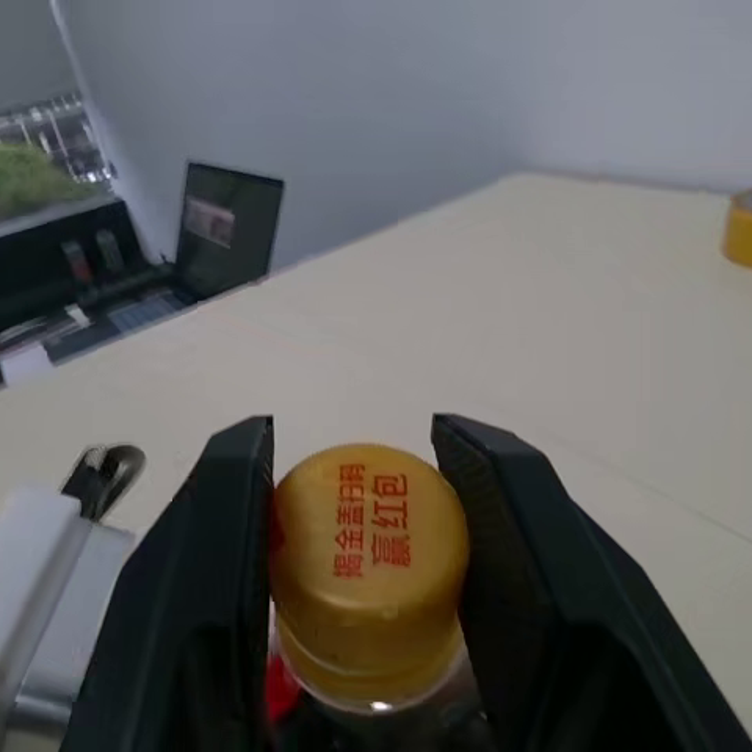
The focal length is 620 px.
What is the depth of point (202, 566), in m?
0.062
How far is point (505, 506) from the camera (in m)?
0.071
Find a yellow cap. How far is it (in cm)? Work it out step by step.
Position in the image: (368, 556)
Opposite edges: (368, 445), (368, 708)
Size in the image = 708 - 445 = 263 px
Actual size ≈ 3.5 cm
Depth = focal length × actual size / size in the image = 620 × 3.5 / 263 = 8.3 cm
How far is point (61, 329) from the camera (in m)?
0.963
